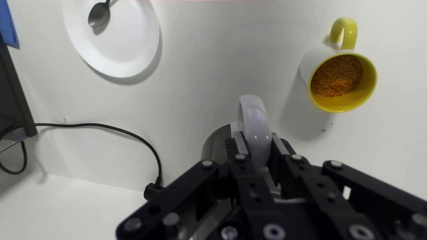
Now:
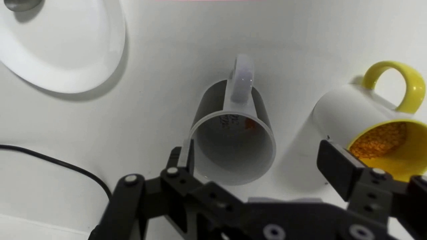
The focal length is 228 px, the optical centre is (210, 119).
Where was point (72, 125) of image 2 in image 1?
[129, 103]
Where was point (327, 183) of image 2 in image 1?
[324, 130]
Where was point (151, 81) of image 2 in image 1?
[179, 62]
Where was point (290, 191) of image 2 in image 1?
[294, 139]
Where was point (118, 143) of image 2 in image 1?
[160, 113]
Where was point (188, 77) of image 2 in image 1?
[203, 55]
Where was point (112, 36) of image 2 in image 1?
[151, 33]
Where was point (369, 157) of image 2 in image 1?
[341, 94]
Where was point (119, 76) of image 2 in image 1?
[158, 61]
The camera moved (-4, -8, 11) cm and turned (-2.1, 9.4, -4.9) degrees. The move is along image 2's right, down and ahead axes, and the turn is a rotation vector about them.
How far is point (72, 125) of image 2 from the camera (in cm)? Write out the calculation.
Same point in image 1: (129, 103)
Lens distortion: small
Without the rotation = (129, 103) rotated by (2.1, -9.4, 4.9) degrees = (86, 84)
Disparity in y = 84 - 125 = -41 px
Pixels from centre = 84 - 119 = -35 px
Depth = (focal length · move down - pixels from centre · move ahead) / disparity = (228 · (-8) - (-35) · 11) / (-41) = (-1824 - (-385)) / (-41) = -1439 / (-41) = 35.1 cm
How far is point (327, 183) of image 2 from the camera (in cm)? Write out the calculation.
Same point in image 1: (324, 130)
Lens distortion: small
Without the rotation = (324, 130) rotated by (2.1, -9.4, 4.9) degrees = (279, 129)
Disparity in y = 129 - 183 = -54 px
Pixels from centre = 129 - 119 = 10 px
Depth = (focal length · move down - pixels from centre · move ahead) / disparity = (228 · (-8) - 10 · 11) / (-54) = (-1824 - 110) / (-54) = -1934 / (-54) = 35.8 cm
